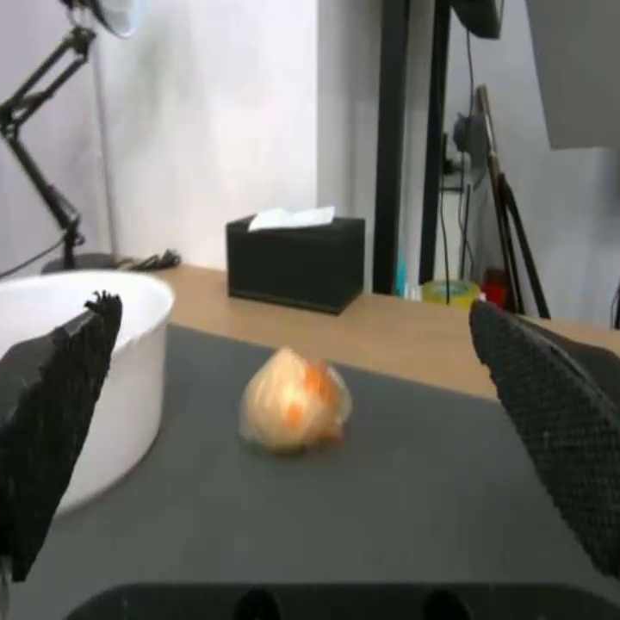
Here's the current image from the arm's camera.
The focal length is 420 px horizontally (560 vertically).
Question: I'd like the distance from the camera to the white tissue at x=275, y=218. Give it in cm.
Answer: The z-distance from the camera to the white tissue at x=275, y=218 is 66.5 cm.

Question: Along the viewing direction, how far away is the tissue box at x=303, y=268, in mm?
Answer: The camera is separated from the tissue box at x=303, y=268 by 641 mm.

